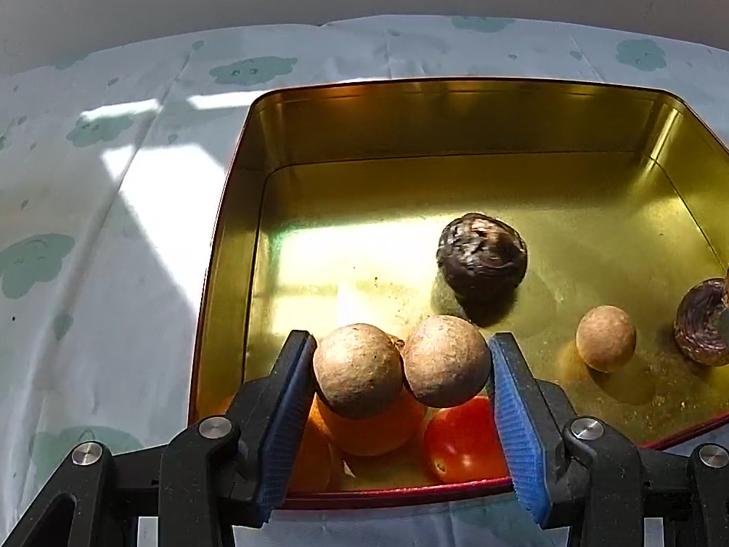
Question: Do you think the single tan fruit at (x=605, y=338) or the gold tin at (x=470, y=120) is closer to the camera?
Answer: The single tan fruit.

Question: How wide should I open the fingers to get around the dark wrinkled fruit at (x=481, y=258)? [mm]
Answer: ~35 mm.

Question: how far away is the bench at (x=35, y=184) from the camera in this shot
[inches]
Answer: ~9 in.

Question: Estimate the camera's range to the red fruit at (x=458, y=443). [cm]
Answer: ~12 cm.

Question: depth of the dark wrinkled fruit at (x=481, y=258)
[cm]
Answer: ~17 cm.

